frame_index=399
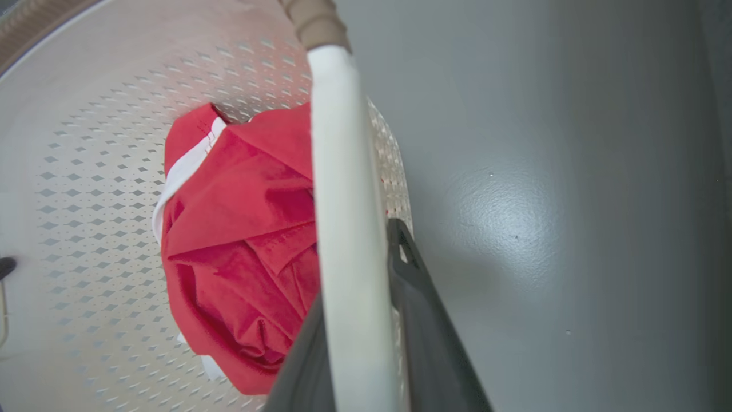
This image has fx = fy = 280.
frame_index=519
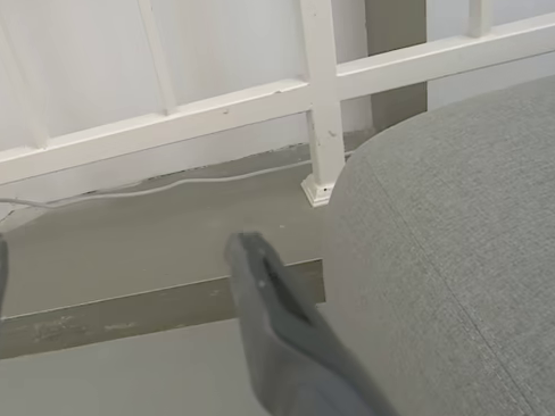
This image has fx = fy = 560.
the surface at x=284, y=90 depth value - 761 millimeters.
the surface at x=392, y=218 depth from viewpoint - 398 millimeters.
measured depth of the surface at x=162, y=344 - 738 millimeters.
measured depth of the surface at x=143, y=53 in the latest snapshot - 940 millimeters.
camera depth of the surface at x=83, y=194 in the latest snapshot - 981 millimeters.
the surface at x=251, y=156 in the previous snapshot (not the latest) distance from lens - 157 millimeters.
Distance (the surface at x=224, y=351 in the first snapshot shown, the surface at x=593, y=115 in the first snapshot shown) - 266 millimeters.
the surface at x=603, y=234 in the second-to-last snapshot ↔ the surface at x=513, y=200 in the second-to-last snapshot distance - 55 millimeters.
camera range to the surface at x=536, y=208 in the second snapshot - 343 millimeters.
